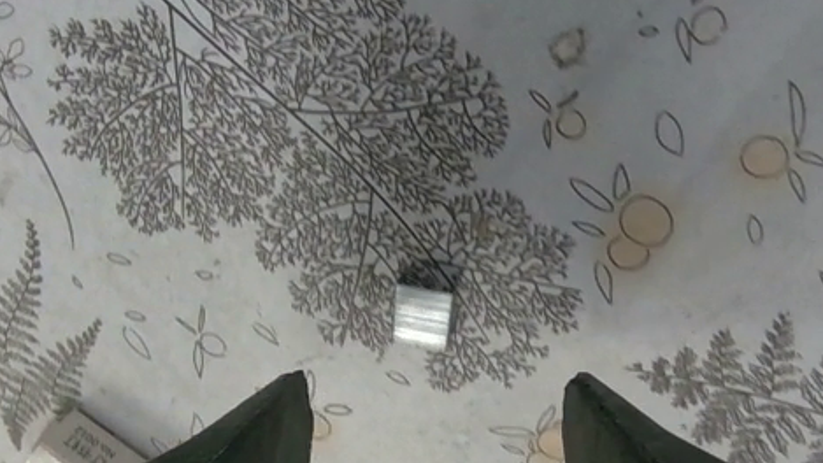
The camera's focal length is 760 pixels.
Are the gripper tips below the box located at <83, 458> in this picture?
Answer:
No
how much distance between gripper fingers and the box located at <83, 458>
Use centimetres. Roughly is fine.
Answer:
Approx. 11 centimetres
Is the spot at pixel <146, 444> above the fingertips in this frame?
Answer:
No
